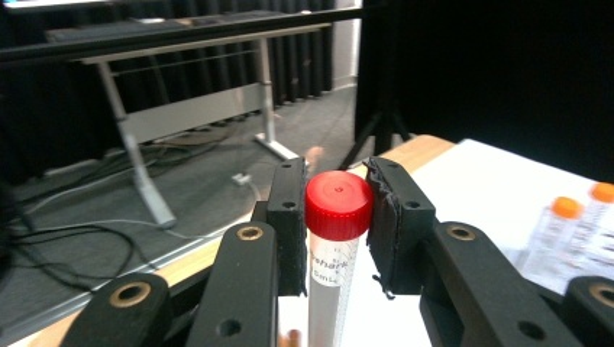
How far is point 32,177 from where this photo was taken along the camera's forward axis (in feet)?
5.38

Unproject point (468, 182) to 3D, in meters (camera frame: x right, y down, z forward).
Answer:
(0.266, 0.014, 0.517)

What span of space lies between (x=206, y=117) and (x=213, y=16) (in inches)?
19.57

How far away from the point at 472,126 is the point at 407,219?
133.5cm

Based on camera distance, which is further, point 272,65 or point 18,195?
point 272,65

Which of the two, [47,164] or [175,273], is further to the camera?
[47,164]

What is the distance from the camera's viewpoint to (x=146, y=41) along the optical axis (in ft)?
2.84

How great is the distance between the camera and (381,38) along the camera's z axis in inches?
55.49

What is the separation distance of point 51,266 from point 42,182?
2.309ft

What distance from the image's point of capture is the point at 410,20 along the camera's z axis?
52.81 inches

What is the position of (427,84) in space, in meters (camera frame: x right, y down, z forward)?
(0.528, -0.392, 1.369)

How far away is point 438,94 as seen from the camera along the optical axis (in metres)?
1.34

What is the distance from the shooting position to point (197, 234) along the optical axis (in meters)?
1.33

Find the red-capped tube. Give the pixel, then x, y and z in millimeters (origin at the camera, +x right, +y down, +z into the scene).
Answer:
[333, 239], at (8, 19, 93)

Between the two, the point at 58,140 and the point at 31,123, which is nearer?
the point at 31,123

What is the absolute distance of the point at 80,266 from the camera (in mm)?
1197

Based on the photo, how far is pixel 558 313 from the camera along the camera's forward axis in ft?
0.20

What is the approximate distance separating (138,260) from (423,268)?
1.36 metres
